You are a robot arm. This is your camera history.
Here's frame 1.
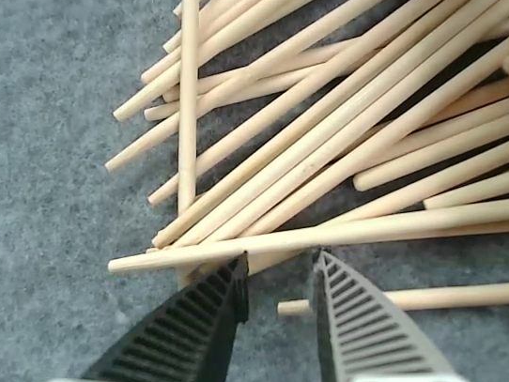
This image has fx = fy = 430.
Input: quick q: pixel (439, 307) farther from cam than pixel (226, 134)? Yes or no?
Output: No
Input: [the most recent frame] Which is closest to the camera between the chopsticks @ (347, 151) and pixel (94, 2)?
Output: The chopsticks @ (347, 151)
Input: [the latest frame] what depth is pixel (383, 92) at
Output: 12.7 cm
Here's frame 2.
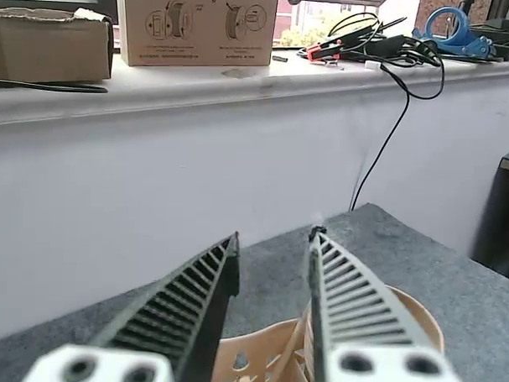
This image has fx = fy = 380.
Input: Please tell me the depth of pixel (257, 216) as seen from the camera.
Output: 58.5 cm
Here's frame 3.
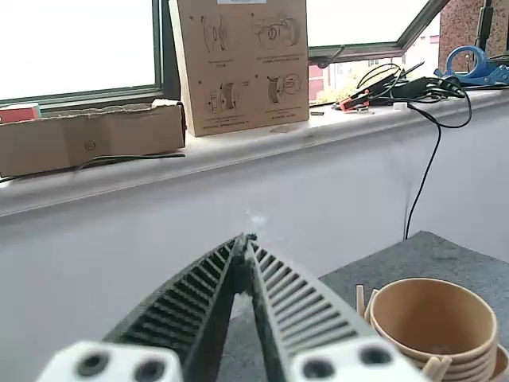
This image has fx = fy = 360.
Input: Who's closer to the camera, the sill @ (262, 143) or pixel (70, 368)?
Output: Pixel (70, 368)
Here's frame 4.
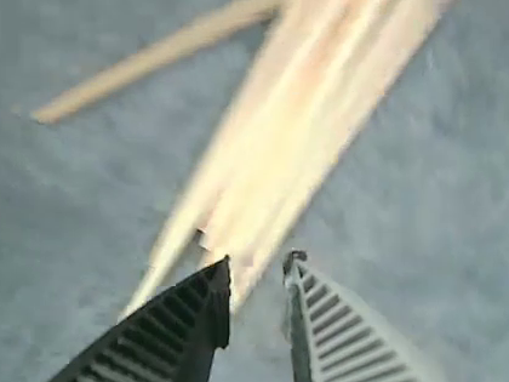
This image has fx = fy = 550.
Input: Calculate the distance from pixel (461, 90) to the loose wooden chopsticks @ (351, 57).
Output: 4.5 cm
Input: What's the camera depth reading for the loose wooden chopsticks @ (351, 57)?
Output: 21.3 cm
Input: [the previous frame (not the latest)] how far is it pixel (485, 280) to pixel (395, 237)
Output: 15.6 cm
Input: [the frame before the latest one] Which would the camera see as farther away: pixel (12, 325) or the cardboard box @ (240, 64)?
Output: The cardboard box @ (240, 64)
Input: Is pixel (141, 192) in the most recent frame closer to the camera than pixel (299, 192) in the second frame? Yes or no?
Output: Yes
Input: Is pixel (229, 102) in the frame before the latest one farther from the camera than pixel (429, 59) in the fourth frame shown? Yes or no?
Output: Yes
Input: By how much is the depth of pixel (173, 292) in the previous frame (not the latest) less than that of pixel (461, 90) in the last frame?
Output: 11.7 cm
